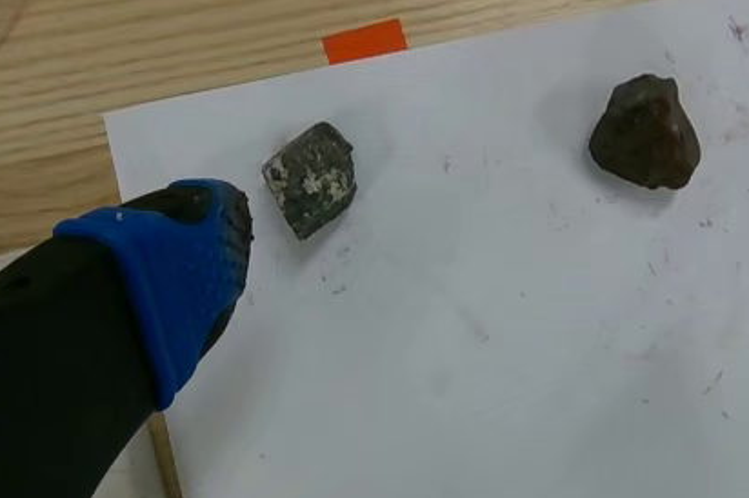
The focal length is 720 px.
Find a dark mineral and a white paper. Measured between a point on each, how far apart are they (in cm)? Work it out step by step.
Dark mineral: at (646, 144), depth ~ 16.6 cm
White paper: at (544, 398), depth ~ 18.1 cm
Offset across the image ~ 6.7 cm
Depth offset = 18.1 - 16.6 = 1.5 cm
Total distance = sqrt(offset across the image**2 + depth offset**2) = sqrt(6.7**2 + 1.5**2) = 6.9 cm
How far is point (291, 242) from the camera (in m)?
0.18
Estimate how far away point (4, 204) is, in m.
0.18
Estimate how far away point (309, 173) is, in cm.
15.7
